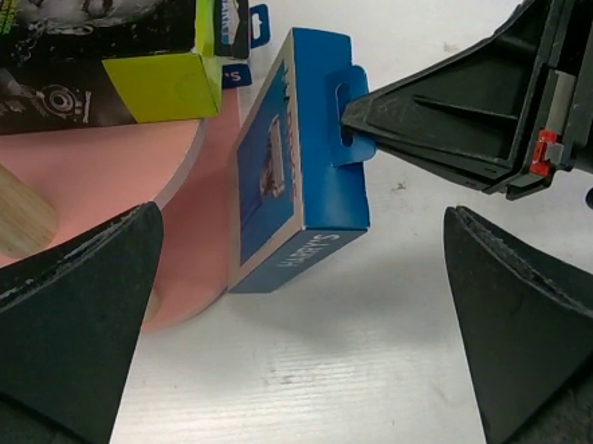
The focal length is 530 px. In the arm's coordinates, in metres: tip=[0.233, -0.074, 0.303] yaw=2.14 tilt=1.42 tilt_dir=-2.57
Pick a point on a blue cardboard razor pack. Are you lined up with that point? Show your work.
Blue cardboard razor pack: pixel (295, 173)
Going straight down, the gripper lands at: (324, 371)
Offset right in the picture ≈ -0.010 m
Offset up in the picture ≈ 0.059 m
Picture right, in the arm's axes = (cos(yaw), sin(yaw)) = (cos(2.14), sin(2.14)) = (-0.539, 0.842)
Picture up, in the arm's axes = (-sin(yaw), cos(yaw)) = (-0.842, -0.539)
Move = offset right × picture right + offset up × picture up = -0.010 × (-0.539, 0.842) + 0.059 × (-0.842, -0.539) = (-0.044, -0.040) m
Goal = tip + move = (0.233, -0.074) + (-0.044, -0.040) = (0.189, -0.114) m
Length of the move = √((-0.044)² + (-0.040)²) = 0.059 m
Lined up (within 0.02 m)? 0.059 ≥ 0.02, so no
